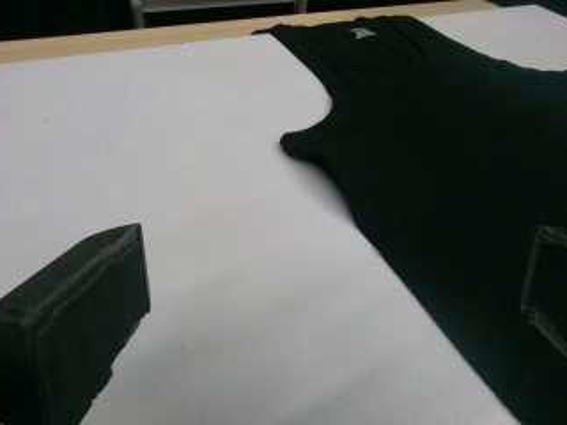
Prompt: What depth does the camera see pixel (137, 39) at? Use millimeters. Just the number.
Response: 429

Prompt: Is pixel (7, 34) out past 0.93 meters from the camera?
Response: Yes

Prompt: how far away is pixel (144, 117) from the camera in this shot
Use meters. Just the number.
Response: 0.29

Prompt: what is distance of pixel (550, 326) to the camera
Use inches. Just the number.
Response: 3

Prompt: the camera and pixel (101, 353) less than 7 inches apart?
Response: Yes

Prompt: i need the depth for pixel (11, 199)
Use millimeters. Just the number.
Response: 222

